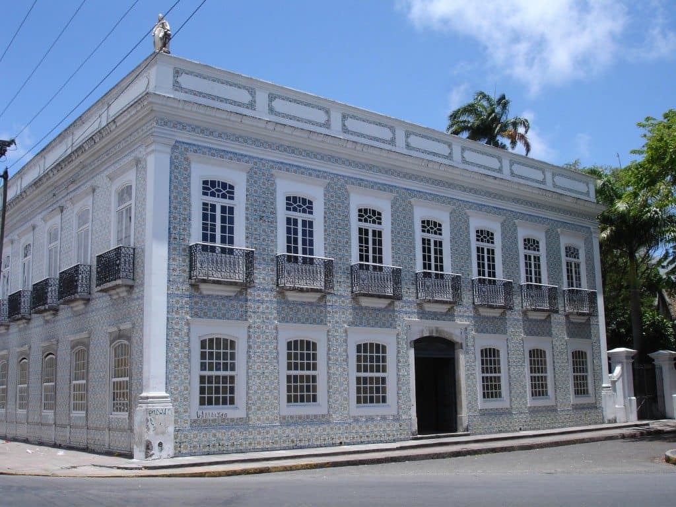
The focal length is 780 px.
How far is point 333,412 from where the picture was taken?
19.5m

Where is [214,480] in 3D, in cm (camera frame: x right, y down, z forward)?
(-214, 396, 1349)

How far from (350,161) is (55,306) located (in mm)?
9044

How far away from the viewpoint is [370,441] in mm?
20125

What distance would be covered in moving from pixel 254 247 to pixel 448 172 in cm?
734

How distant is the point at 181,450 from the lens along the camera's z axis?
1675 centimetres

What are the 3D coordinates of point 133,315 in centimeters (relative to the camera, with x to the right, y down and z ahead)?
(-466, 142, 1762)

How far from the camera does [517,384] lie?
2392 centimetres

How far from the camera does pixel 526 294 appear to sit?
80.6 ft

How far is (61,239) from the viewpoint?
72.7 feet

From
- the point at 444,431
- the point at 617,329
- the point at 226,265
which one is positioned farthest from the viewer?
the point at 617,329

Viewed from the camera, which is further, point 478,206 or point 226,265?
point 478,206

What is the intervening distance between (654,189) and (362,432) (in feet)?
37.0

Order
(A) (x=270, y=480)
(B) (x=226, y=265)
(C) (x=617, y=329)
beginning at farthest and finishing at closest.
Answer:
(C) (x=617, y=329) > (B) (x=226, y=265) > (A) (x=270, y=480)

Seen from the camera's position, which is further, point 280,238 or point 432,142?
point 432,142

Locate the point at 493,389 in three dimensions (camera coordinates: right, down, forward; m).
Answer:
(4.68, 4.08, 23.33)

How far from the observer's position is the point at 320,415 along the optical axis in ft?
63.2

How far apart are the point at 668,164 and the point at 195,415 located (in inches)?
584

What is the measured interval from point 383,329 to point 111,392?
718 centimetres

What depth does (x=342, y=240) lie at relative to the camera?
20531 millimetres

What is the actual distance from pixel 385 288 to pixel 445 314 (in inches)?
100

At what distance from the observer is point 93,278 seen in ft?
65.1

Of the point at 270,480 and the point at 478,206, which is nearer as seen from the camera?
the point at 270,480
